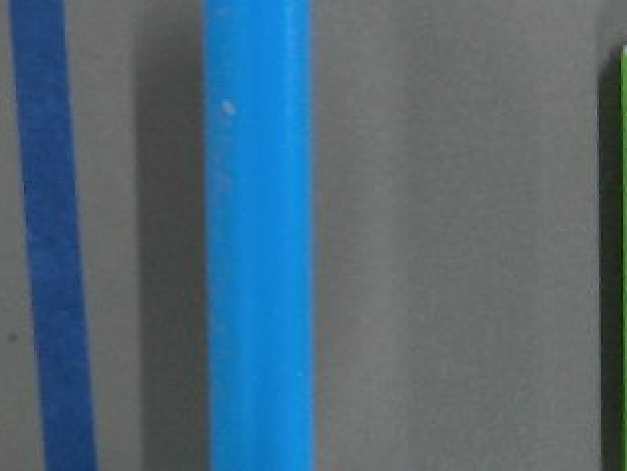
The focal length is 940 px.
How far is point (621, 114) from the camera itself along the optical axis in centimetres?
18.0

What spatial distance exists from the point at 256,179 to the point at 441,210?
0.066 meters

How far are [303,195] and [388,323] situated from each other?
62 millimetres

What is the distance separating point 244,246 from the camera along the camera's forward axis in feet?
0.399

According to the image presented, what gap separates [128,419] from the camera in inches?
6.93

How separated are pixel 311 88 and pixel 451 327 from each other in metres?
0.052

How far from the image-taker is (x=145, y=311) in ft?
0.570

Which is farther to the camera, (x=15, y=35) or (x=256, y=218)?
(x=15, y=35)

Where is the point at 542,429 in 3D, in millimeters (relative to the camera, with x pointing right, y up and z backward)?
(42, -36, -186)

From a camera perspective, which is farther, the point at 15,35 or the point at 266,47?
the point at 15,35

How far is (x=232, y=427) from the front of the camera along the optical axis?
0.418ft

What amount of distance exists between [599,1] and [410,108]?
0.039 m

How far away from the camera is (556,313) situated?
0.183 metres

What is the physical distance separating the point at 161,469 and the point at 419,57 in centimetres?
9.1

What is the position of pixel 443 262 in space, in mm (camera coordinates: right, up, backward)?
(24, -5, -179)

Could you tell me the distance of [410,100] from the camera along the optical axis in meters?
0.175

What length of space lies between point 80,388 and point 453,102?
0.088 metres

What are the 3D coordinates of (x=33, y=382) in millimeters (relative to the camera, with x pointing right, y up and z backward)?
(-53, -28, -173)

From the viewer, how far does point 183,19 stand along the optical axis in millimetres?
168

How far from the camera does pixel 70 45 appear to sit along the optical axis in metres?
0.166

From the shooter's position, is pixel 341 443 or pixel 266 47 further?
pixel 341 443
